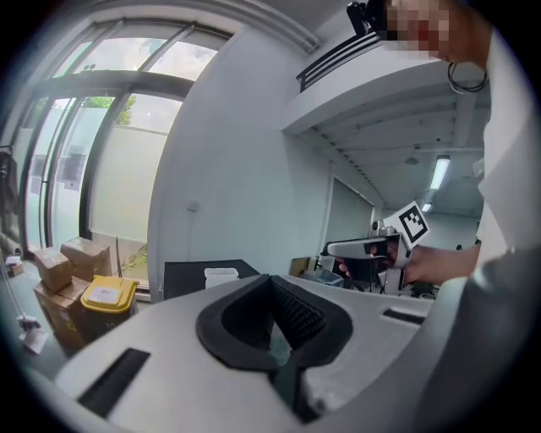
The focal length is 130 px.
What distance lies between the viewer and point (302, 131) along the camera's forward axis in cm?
149.4

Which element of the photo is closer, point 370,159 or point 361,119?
point 361,119

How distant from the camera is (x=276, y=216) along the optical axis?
5.299 ft

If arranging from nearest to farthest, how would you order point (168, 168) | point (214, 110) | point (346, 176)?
1. point (168, 168)
2. point (214, 110)
3. point (346, 176)

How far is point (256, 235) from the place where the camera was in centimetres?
147.6

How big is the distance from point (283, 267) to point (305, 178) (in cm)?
136.7

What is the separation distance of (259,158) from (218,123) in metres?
0.586

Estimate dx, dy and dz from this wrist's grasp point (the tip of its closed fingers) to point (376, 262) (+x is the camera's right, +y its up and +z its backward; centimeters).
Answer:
(19.0, -3.8, -7.9)

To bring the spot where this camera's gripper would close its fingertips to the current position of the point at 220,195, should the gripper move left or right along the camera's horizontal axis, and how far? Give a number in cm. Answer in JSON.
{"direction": "left", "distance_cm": 50.6}

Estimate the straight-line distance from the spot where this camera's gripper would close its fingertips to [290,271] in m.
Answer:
1.922

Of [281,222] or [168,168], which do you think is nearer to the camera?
[168,168]

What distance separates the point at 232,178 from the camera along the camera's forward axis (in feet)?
4.170

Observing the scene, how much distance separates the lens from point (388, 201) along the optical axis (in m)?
4.474

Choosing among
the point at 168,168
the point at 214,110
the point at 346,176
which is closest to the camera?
the point at 168,168

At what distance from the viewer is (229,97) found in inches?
44.54

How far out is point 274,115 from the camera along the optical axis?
4.812 ft

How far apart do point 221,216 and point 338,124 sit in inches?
78.61

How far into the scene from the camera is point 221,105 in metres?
1.105

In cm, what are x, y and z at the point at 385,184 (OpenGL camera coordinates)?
(343.2, 85.1, -298.1)

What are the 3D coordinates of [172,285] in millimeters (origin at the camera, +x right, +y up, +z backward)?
(-496, -365, -502)

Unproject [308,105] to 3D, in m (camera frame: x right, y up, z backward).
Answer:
(0.423, 1.205, -1.141)

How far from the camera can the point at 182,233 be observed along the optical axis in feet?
3.436

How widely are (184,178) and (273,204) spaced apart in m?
1.010

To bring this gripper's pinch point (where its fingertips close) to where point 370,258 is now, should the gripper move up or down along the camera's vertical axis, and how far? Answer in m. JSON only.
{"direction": "down", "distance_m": 0.023}

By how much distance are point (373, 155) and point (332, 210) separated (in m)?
1.385

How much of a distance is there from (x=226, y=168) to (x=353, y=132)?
1.907 metres

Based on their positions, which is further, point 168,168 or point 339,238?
point 339,238
